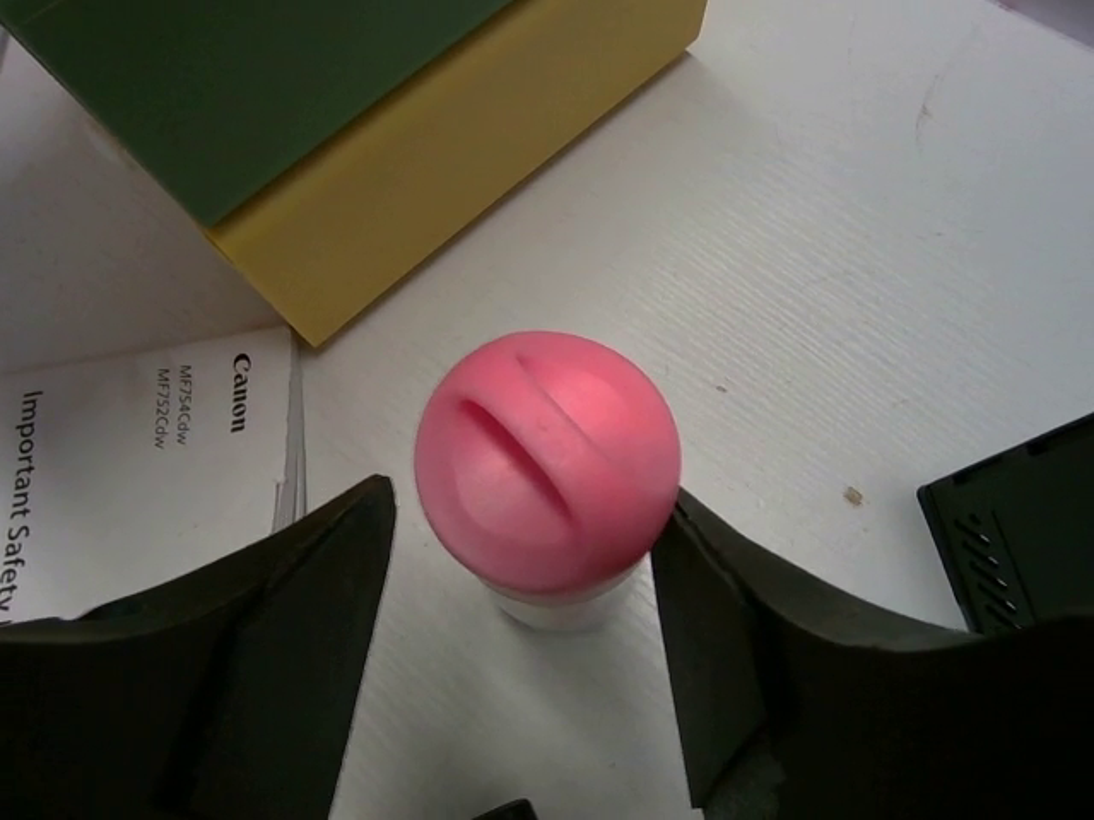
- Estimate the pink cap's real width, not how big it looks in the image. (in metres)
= 0.041
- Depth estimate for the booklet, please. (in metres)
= 0.224
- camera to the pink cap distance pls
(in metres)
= 0.095
